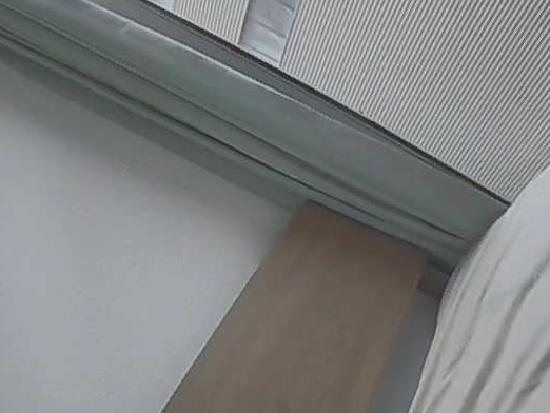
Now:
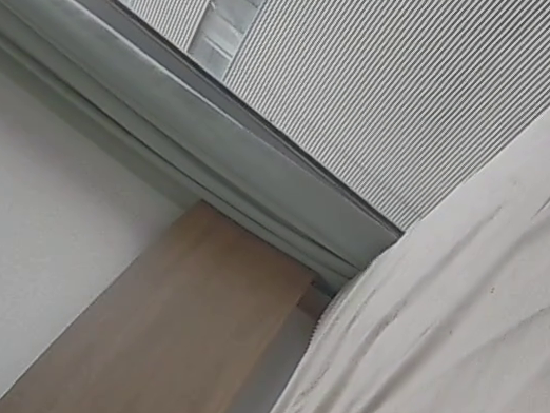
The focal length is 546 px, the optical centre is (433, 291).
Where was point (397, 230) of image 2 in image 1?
[503, 200]
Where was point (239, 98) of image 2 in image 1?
[329, 97]
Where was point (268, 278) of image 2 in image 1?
[385, 265]
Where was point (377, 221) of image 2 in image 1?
[482, 194]
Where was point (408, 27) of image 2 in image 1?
[488, 2]
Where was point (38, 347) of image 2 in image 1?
[183, 362]
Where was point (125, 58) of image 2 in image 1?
[215, 77]
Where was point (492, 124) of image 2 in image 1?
out of view
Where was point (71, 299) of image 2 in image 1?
[205, 313]
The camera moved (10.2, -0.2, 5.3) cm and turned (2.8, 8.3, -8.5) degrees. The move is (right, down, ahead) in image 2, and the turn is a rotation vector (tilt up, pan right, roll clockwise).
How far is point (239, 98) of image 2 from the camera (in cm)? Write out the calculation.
Match in image 1: (329, 97)
Lens distortion: too large to triangulate
Estimated depth ~ 136.3 cm
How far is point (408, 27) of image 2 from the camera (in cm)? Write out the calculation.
Match in image 1: (488, 2)
Lens distortion: too large to triangulate
Estimated depth ~ 112.5 cm
